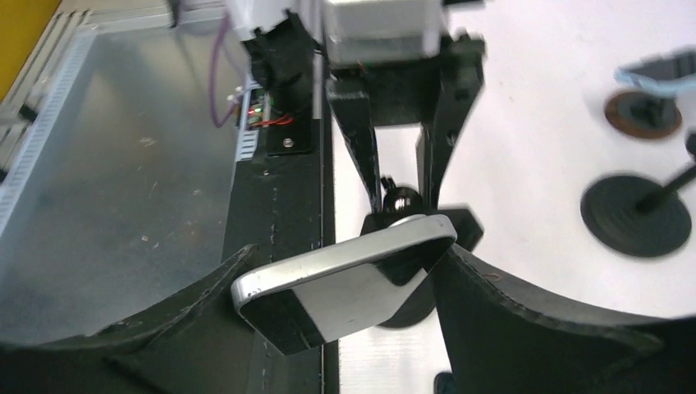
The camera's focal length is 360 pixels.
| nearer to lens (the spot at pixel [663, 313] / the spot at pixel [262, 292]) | The spot at pixel [262, 292] |
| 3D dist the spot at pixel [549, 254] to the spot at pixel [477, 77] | 32.5 centimetres |
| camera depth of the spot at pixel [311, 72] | 56.9 centimetres |
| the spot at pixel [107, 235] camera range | 48.2 centimetres |
